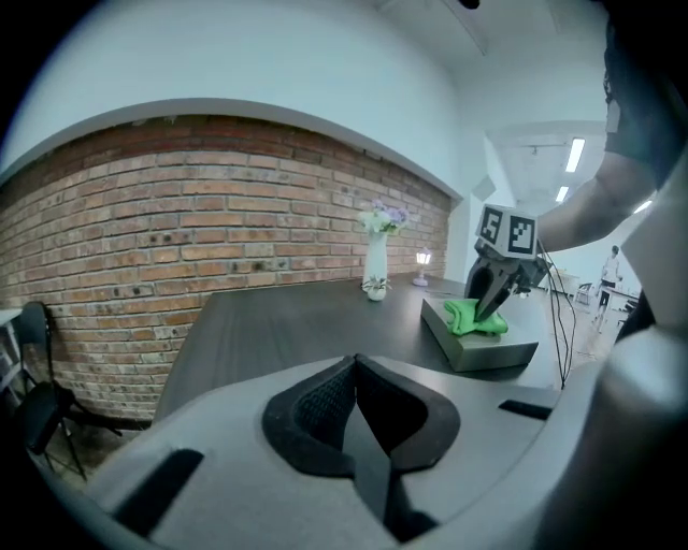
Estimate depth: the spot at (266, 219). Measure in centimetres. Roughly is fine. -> About 57 centimetres from the camera.
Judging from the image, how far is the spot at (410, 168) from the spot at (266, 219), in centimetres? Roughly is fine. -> About 84 centimetres apart.
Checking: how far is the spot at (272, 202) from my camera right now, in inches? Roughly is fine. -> The camera is 22 inches from the spot at (272, 202).
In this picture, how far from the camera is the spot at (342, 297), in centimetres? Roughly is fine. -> Around 57 centimetres.
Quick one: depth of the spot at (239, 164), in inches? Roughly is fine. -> Its depth is about 18 inches.
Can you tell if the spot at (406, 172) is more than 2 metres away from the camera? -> no
